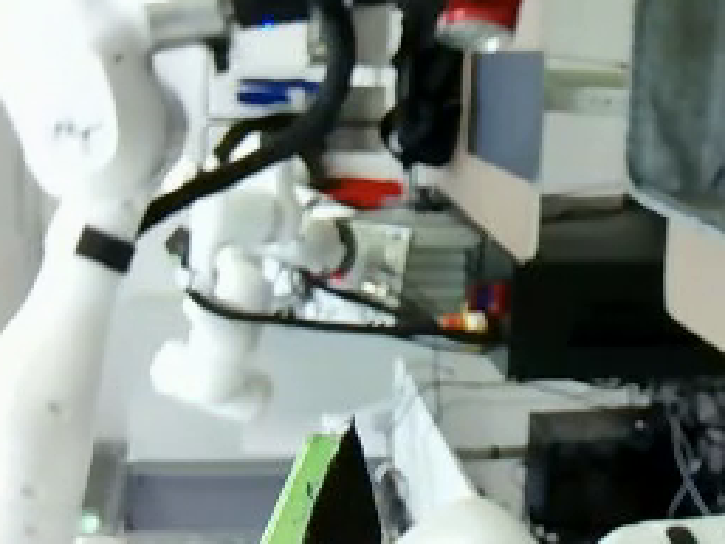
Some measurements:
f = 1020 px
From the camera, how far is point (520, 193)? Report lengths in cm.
199.2 centimeters
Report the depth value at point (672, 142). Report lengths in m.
0.808 meters
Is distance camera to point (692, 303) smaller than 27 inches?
nope
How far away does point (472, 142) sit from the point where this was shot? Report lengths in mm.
2333 millimeters
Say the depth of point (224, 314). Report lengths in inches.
66.7 inches
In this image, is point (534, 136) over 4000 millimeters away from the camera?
nope
